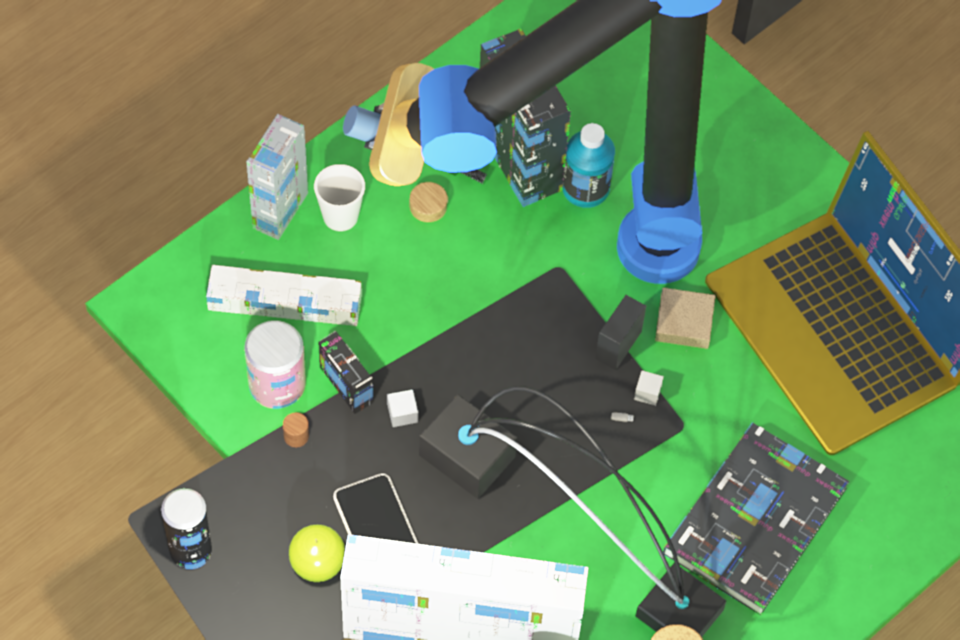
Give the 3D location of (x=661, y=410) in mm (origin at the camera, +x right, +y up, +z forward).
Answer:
(236, -117, 3377)

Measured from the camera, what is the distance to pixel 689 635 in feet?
10.156

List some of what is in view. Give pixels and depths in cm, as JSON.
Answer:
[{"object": "cube", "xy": [648, 388], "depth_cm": 336.0}, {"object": "block", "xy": [402, 408], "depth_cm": 333.2}]

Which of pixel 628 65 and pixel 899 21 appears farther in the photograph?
pixel 899 21

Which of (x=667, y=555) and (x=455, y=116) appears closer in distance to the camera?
(x=455, y=116)

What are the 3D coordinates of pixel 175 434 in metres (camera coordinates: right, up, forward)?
(-0.471, -0.177, 4.023)

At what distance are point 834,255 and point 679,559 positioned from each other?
49.5 centimetres

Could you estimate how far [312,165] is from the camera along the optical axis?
11.617 feet

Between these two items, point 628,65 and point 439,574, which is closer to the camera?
point 439,574

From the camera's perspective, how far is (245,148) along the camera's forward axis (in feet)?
14.014

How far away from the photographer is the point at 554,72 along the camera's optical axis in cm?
293.6

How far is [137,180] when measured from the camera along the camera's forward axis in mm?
4237

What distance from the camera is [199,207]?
4.216m

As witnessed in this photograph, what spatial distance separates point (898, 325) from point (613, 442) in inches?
16.43

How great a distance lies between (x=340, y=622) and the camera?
10.584 ft

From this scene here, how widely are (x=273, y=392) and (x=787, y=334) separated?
681 millimetres

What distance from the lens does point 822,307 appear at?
3.444 metres

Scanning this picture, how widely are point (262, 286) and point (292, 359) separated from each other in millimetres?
167
